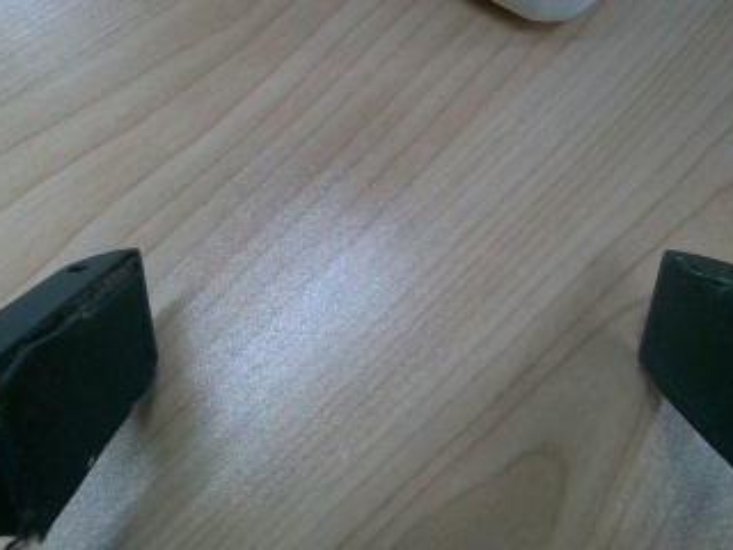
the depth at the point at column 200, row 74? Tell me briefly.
In camera coordinates, the point at column 200, row 74 has a depth of 5.0 in.

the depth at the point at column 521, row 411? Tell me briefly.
In camera coordinates, the point at column 521, row 411 has a depth of 3.8 in.

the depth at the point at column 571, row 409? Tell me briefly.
In camera coordinates, the point at column 571, row 409 has a depth of 3.8 in.

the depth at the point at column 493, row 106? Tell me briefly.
In camera coordinates, the point at column 493, row 106 has a depth of 4.9 in.

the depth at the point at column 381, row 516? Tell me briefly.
In camera coordinates, the point at column 381, row 516 has a depth of 3.5 in.

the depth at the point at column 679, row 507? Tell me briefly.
In camera coordinates, the point at column 679, row 507 has a depth of 3.5 in.

